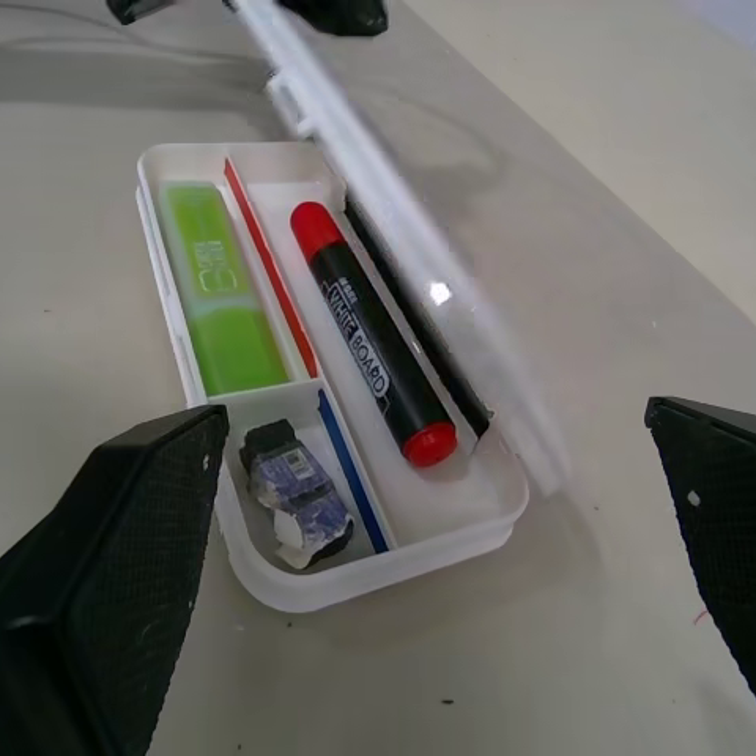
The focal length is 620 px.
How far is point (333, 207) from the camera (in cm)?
27.6
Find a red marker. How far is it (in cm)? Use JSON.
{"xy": [421, 426], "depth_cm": 19.0}
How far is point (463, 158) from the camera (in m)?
0.338
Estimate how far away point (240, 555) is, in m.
0.162
